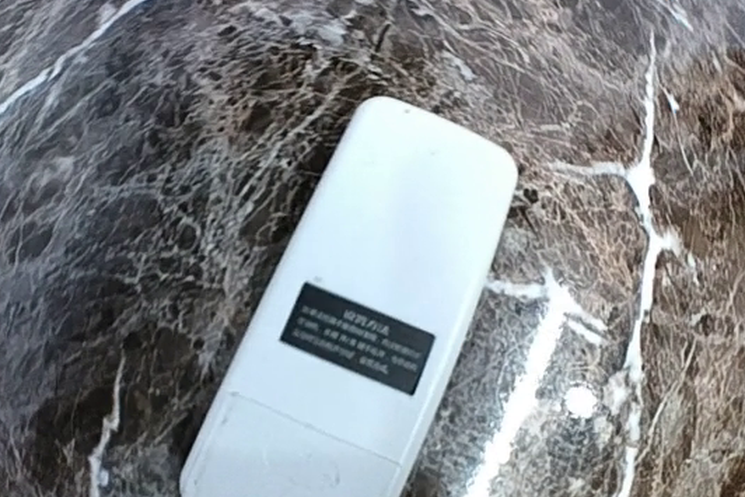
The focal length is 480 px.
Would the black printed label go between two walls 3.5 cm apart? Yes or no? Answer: yes
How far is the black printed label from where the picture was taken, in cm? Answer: The camera's distance to the black printed label comes out to 12 cm.
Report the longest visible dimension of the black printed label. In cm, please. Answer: The object referred to as the black printed label is roughly 4 cm long.
